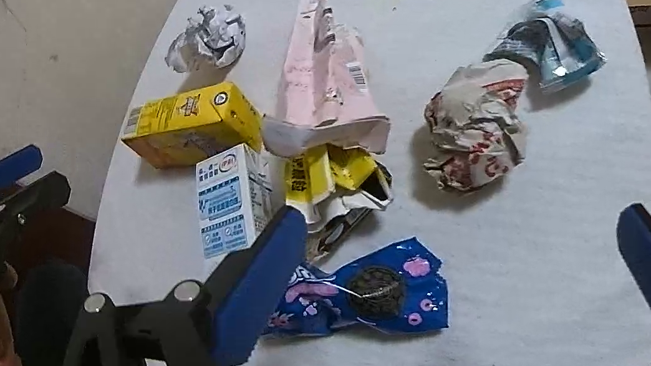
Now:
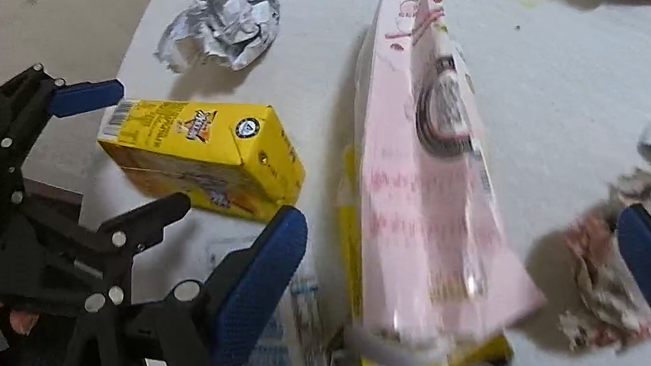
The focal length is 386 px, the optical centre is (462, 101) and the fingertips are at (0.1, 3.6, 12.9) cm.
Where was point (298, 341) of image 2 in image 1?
[251, 209]
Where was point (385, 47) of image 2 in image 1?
[300, 18]
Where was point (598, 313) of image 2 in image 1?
[443, 145]
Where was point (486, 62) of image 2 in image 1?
[372, 32]
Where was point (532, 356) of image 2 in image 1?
[424, 214]
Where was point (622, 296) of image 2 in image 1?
[452, 125]
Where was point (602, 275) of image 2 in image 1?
[439, 118]
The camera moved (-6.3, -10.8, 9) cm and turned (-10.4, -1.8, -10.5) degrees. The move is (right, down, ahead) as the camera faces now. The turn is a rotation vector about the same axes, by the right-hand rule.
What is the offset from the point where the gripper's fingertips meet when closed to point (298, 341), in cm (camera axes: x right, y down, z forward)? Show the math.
In image 1: (251, 209)
Lens distortion: too large to triangulate
Depth by eye ≈ 14.0 cm
Right of the camera ≈ -7.6 cm
Down from the camera ≈ 11.1 cm
From the fingertips = (right, down, depth) − fingertips = (-7.6, 11.1, 14.0) − (0.1, 3.6, 12.9) = (-7.7, 7.5, 1.1) cm
Between the fingers? no
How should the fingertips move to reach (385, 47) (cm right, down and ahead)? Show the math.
In image 1: (300, 18)
Lens distortion: too large to triangulate
Depth by eye ≈ 16.5 cm
Right of the camera = (x − centre x) × depth ÷ focal length = (385 − 462) × 16.5 ÷ 386 = -3.3 cm
Down from the camera = (y − centre y) × depth ÷ focal length = (47 − 101) × 16.5 ÷ 386 = -2.3 cm
From the fingertips = (right, down, depth) − fingertips = (-3.3, -2.3, 16.5) − (0.1, 3.6, 12.9) = (-3.4, -5.9, 3.6) cm
Between the fingers? no
